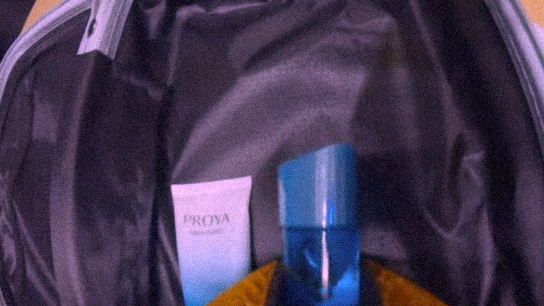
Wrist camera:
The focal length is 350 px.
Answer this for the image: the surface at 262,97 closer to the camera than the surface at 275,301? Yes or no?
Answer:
no
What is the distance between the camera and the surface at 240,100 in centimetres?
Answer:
24.1 cm
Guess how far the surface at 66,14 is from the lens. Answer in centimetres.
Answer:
26.4 cm
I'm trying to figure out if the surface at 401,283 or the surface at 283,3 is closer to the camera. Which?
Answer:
the surface at 401,283
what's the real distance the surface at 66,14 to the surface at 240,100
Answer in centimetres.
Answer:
20.7 cm
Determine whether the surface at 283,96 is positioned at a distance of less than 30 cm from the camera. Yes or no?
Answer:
yes
